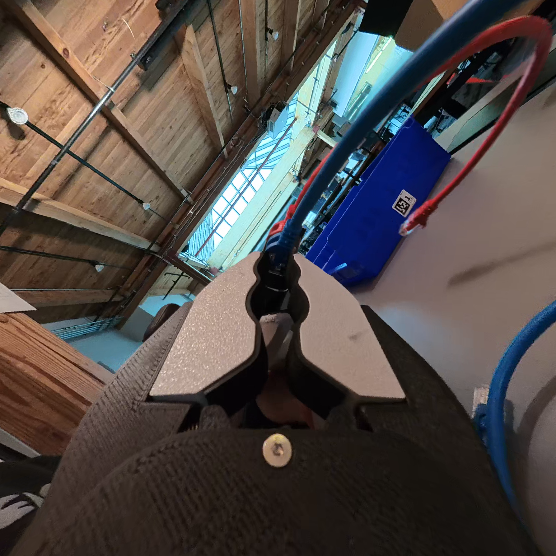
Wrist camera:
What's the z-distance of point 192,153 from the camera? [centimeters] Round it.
468 centimeters
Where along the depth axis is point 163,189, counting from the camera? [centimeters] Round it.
459 centimeters
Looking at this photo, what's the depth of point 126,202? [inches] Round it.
156 inches
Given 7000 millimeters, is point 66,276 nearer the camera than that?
Yes
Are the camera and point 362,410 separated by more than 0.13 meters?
No
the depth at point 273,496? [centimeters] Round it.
4 centimeters
